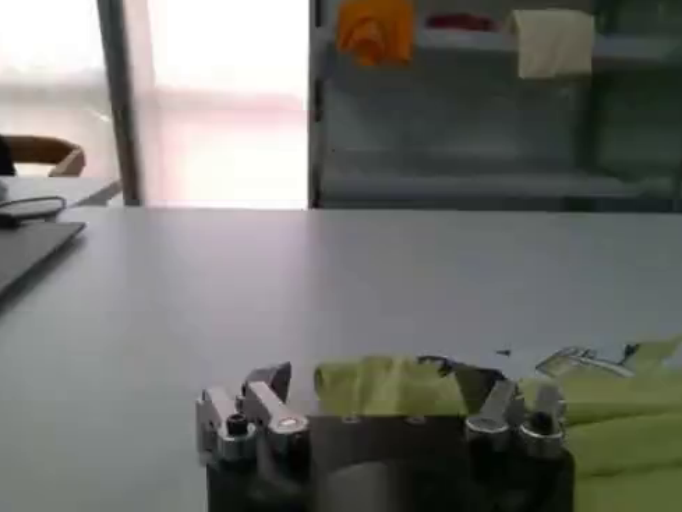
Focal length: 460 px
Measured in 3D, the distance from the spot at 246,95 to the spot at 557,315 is 151 cm.
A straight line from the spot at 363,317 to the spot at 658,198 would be 123 cm long.
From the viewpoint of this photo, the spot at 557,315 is 38 cm away.
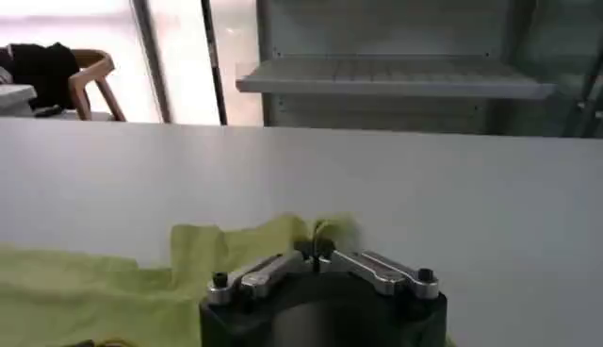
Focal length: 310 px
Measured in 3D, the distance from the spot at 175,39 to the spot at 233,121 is 49 cm.
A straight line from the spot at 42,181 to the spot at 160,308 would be 26 cm long.
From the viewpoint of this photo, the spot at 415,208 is 27 cm away.
